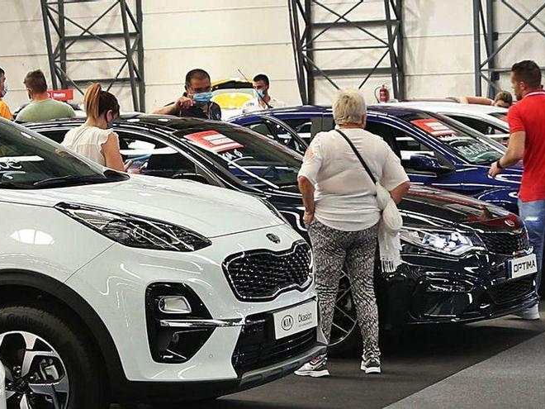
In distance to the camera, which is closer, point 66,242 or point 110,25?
point 66,242

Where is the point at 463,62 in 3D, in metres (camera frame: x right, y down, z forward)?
(3.77, -2.80, 22.96)

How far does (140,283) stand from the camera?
4.79 metres

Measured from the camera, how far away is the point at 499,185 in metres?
9.10

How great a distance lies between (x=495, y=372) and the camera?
21.9ft

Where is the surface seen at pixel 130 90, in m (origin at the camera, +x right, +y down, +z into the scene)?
(-3.11, -2.49, 25.50)

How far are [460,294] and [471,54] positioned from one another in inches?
656

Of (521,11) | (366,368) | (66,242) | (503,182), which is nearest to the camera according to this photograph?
(66,242)

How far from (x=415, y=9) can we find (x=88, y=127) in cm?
1688

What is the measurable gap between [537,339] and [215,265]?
3.44 m

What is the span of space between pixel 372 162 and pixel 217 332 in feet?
6.39

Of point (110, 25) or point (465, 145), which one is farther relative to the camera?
point (110, 25)

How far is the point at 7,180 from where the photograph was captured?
5.30 m

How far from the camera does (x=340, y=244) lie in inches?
255

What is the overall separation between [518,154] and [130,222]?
144 inches

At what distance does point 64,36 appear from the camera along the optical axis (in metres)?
25.9

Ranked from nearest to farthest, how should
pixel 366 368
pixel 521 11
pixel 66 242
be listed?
pixel 66 242 < pixel 366 368 < pixel 521 11

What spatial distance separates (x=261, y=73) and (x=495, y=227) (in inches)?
695

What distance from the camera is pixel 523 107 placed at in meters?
7.92

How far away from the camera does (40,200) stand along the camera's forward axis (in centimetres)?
502

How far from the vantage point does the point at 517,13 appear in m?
22.3

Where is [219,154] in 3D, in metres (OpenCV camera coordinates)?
(-0.33, -0.31, 7.32)

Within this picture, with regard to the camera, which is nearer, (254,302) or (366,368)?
(254,302)
